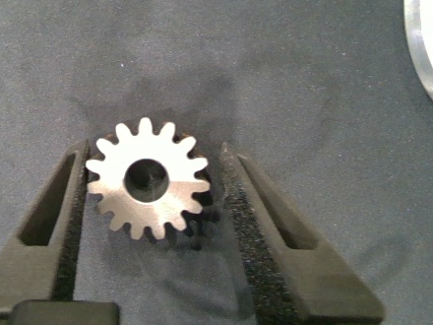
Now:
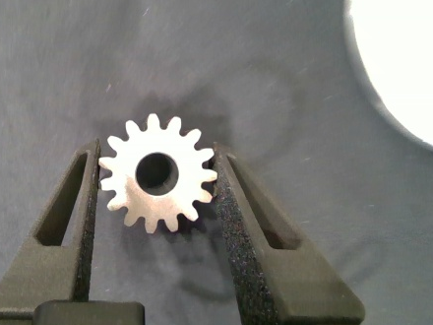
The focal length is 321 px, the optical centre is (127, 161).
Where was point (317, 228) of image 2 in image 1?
[345, 232]
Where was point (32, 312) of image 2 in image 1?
on the gripper
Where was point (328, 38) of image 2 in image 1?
[375, 18]
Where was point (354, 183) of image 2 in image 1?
[391, 184]
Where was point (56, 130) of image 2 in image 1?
[60, 112]
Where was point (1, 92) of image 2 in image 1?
out of view
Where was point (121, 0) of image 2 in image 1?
out of view
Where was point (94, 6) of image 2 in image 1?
out of view
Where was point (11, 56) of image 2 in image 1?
[10, 25]
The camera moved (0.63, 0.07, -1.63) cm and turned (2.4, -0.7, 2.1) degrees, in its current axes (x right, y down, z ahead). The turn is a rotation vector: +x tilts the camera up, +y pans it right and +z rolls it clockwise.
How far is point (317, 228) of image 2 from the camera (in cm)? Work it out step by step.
In image 1: (345, 232)
Lens distortion: small
With the camera's turn undone = (345, 232) rotated by (-2.4, 0.7, -2.1) degrees = (356, 239)
Parallax in x = 356 − 317 = 39 px
Pixels from centre = 356 − 127 = 229 px
Depth = (focal length × move right − pixels from centre × move ahead) ÷ parallax = (321 × 0.63 − 229 × (-1.63)) ÷ 39 = (202.23 − (-373.27)) ÷ 39 = 575.5 ÷ 39 = 14.8 cm
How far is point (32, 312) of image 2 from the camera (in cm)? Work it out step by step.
In image 1: it moves with the camera, so can't triangulate
Estimated depth ≈ 6.3 cm
